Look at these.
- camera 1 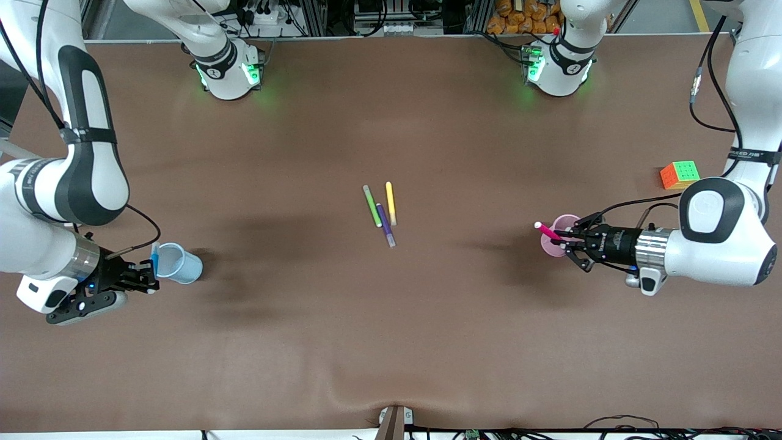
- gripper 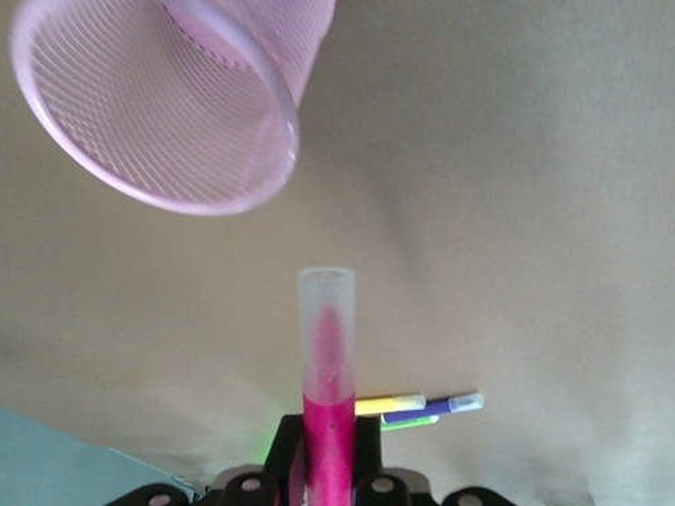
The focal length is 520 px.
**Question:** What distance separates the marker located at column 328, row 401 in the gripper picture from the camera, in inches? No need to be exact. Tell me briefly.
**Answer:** Estimated at 6 inches.

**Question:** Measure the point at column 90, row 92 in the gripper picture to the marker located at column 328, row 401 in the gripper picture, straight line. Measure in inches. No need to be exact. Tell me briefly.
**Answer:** Somewhere around 6 inches.

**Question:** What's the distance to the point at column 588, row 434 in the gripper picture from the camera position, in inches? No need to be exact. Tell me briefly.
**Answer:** 22 inches, roughly.

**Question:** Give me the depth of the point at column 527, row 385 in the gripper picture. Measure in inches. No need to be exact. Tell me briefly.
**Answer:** 19 inches, roughly.

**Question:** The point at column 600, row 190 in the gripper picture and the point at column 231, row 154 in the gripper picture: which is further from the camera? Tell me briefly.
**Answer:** The point at column 600, row 190 in the gripper picture sits farther back.

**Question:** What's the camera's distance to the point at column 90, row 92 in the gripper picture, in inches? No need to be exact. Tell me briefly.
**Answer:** I'd say 8 inches.

